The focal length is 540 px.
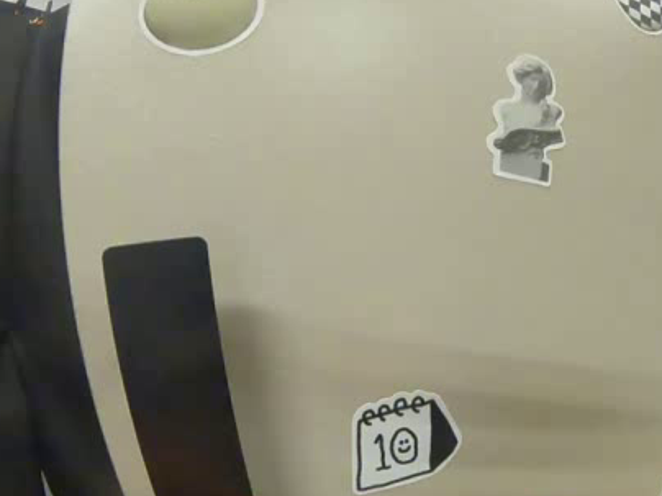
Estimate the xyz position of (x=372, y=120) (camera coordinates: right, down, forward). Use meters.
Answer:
(0.014, -0.053, 0.189)

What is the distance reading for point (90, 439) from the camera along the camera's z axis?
0.87 meters

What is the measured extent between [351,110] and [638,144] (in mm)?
140

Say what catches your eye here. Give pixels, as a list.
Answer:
- tall dark handle strip (172, 390)

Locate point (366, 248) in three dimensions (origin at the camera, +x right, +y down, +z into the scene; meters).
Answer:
(0.012, 0.000, 0.186)

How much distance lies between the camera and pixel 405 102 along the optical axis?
7.58 inches

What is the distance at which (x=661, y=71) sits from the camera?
0.750 ft

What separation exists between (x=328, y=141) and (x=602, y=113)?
0.425 ft

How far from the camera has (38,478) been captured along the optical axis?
0.84 m

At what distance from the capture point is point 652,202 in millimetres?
222

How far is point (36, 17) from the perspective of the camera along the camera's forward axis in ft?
3.53

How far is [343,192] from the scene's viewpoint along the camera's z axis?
18.5cm

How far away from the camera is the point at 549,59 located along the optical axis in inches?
8.27
